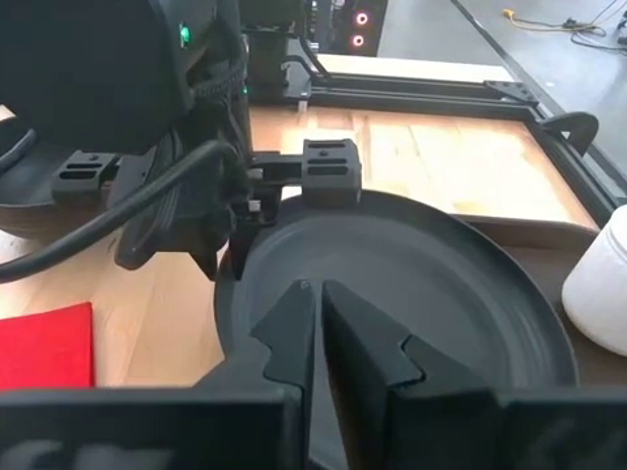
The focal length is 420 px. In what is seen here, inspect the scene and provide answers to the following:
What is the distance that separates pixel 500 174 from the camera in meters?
0.516

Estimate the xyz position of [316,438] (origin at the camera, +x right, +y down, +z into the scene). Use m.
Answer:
(0.002, 0.124, 0.259)

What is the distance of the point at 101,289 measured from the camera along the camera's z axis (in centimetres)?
33.5

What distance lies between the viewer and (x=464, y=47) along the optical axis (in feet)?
10.938

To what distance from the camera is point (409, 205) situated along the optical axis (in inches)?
15.21

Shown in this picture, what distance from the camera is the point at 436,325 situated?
1.091ft

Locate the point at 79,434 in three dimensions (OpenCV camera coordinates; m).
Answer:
(-0.019, 0.016, 0.032)

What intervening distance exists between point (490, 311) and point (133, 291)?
28.6 centimetres

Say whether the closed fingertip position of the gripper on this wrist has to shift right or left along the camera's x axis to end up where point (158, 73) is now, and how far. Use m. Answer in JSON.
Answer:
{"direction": "left", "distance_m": 0.049}

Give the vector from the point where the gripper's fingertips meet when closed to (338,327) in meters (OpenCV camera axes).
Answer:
(0.003, 0.000, -0.022)

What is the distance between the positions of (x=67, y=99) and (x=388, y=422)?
128mm

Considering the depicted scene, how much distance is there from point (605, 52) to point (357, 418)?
4.542 meters

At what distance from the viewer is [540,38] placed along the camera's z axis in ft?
12.414

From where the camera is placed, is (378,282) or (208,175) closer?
(208,175)

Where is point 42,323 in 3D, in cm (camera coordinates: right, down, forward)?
(-20.3, 6.6, 30.1)

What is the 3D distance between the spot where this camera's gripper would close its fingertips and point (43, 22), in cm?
11.1

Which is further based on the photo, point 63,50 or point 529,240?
point 529,240

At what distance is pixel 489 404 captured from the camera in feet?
0.140

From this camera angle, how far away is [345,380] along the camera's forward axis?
0.281 ft

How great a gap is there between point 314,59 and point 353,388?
1.936ft

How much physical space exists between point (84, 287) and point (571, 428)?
1.200ft

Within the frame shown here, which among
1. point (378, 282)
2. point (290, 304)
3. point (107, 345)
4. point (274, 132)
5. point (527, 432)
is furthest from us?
point (274, 132)

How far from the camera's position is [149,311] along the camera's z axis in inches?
12.80

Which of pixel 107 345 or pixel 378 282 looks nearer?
pixel 107 345

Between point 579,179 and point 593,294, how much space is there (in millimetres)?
210

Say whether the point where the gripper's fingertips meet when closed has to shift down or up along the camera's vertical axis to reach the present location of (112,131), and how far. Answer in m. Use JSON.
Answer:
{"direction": "up", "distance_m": 0.052}

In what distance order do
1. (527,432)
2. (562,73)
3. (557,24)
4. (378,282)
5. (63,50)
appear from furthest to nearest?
(557,24) → (562,73) → (378,282) → (63,50) → (527,432)
